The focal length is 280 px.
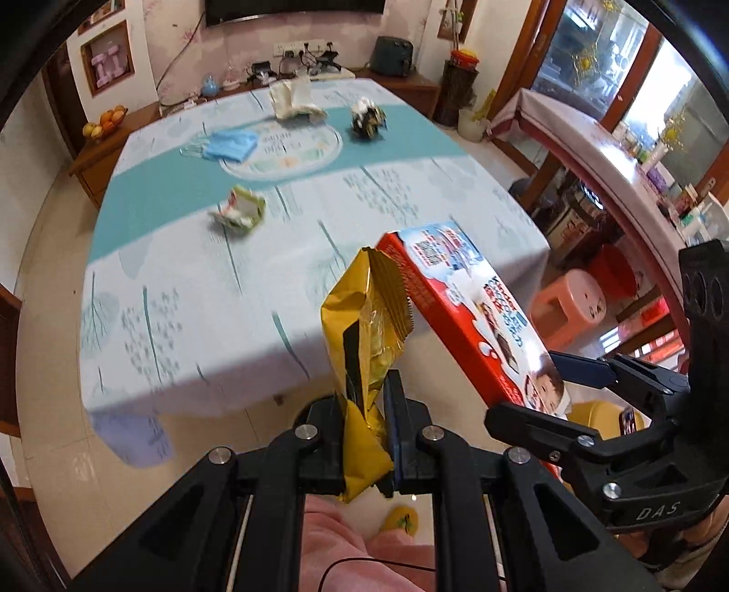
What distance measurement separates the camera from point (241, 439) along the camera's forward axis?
0.741 meters

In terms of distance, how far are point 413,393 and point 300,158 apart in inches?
29.64

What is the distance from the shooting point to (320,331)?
254mm

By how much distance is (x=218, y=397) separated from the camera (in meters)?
0.275

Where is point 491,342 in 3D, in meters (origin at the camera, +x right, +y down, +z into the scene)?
(0.058, 0.016, 0.119)

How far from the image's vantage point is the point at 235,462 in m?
0.064

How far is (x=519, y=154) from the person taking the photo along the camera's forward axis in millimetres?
1651

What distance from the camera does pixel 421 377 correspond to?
2.941 ft

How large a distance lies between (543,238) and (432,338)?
2.110 feet

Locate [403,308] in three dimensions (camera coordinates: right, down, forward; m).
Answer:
(0.015, 0.000, 0.111)

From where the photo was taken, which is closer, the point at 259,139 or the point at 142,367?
the point at 142,367

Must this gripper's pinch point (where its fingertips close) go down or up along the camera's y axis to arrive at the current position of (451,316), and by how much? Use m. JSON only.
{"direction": "up", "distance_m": 0.031}

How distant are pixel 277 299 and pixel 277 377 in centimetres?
9.3

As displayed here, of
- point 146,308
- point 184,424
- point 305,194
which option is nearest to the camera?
point 146,308

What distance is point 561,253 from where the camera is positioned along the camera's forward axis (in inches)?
46.90

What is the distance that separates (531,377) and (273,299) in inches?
8.84

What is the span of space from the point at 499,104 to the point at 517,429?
230.6 cm

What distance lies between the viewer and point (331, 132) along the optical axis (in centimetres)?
40.8

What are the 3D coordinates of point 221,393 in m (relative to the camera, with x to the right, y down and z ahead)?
(-0.154, 0.092, 0.267)

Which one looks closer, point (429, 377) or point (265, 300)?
point (265, 300)

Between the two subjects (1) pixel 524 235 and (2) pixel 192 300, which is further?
(1) pixel 524 235

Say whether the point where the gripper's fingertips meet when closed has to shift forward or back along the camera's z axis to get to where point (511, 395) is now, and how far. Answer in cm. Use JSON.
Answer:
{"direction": "back", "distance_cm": 2.2}

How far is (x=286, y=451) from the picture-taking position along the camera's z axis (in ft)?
0.225

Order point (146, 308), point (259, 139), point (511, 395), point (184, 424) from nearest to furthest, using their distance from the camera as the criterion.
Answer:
point (511, 395) → point (146, 308) → point (259, 139) → point (184, 424)

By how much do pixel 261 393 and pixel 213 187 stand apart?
284mm

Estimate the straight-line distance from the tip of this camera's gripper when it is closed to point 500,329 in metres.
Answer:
0.074

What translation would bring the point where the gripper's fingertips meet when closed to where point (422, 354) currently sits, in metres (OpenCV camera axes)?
(0.199, 0.124, 0.799)
